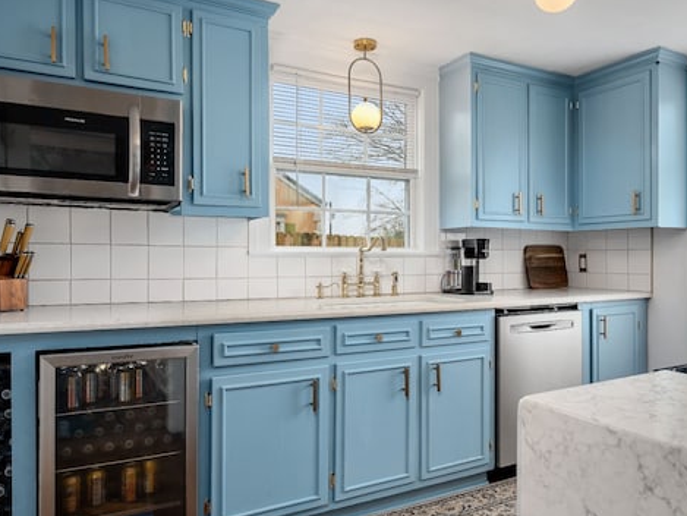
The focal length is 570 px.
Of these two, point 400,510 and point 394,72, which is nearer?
point 400,510

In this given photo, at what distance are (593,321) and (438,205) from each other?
1.16 metres

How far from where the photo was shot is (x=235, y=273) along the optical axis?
2.96m

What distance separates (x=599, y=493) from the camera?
2.78 feet

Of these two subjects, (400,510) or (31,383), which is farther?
(400,510)

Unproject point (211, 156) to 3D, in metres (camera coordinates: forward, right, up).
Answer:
(2.60, -0.59, 0.46)

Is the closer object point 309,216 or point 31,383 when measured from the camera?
point 31,383

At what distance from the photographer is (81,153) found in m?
2.29

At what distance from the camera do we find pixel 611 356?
10.9 ft

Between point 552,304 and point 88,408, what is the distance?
2.30m

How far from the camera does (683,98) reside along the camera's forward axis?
334 centimetres

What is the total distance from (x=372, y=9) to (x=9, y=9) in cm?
153

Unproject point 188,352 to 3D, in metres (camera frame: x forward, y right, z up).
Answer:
(2.13, -0.57, -0.35)

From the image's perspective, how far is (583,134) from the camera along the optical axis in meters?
3.69

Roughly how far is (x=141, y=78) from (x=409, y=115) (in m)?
1.69

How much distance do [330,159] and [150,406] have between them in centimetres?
175

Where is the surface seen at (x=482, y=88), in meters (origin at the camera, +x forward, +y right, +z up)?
(3.39, 0.84, 1.02)

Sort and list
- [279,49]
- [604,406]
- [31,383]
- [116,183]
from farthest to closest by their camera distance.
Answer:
[279,49] > [116,183] > [31,383] > [604,406]

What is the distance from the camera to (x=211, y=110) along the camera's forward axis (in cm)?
259

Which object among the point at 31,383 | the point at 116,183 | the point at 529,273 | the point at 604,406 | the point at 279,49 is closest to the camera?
the point at 604,406

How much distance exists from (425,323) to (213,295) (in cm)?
108

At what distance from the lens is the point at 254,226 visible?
9.92 feet

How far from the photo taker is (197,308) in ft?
8.14
